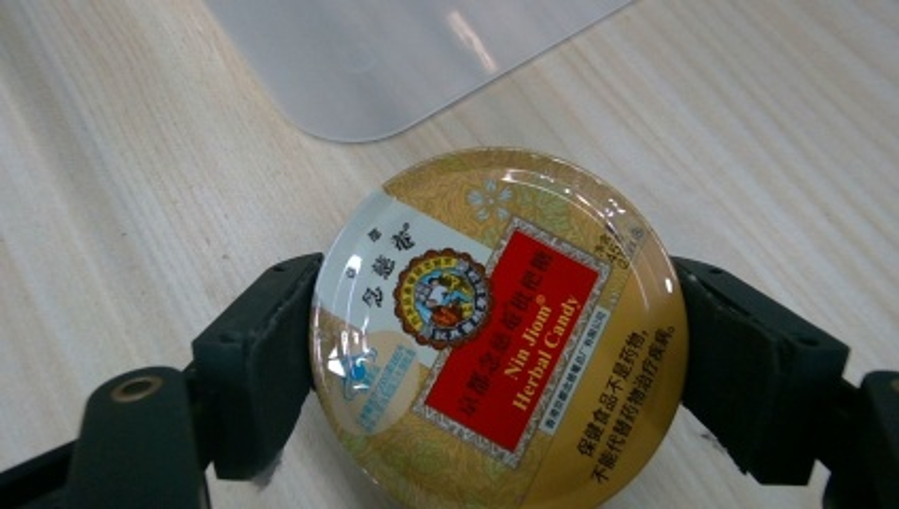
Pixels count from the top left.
What gripper opening do I need for the red label?
Answer:
13 mm
Calculate the distance from the round candy tin at 501,321 to the red label at 488,387.
Answer:
11 mm
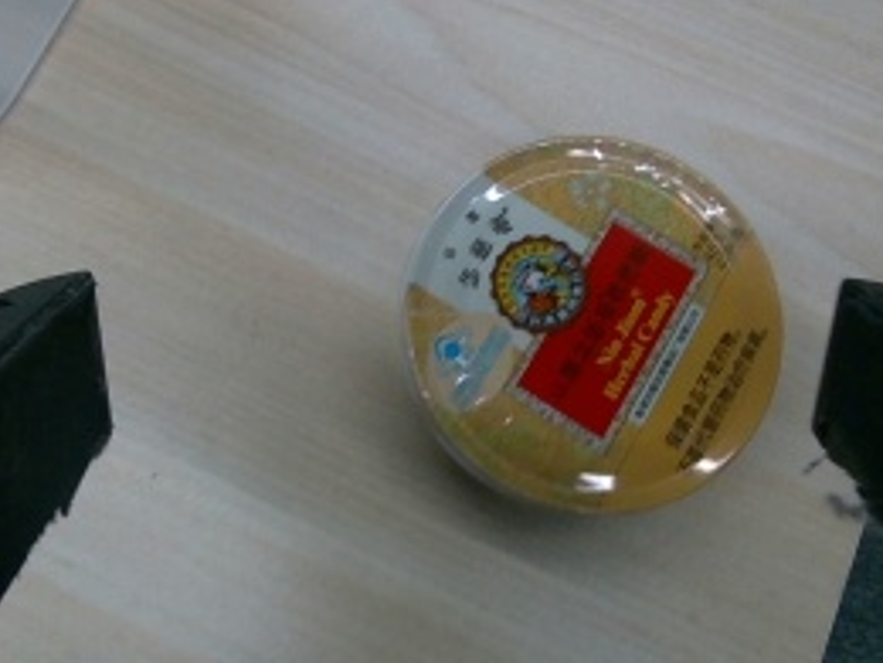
What gripper opening do I need for the round candy tin?
Answer:
68 mm
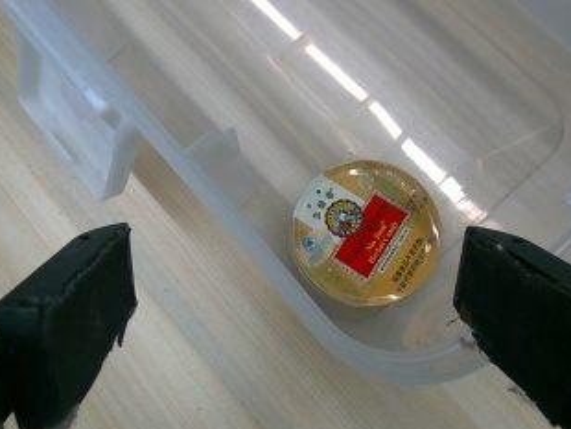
What gripper opening do I need for the round gold candy tin?
Answer:
68 mm
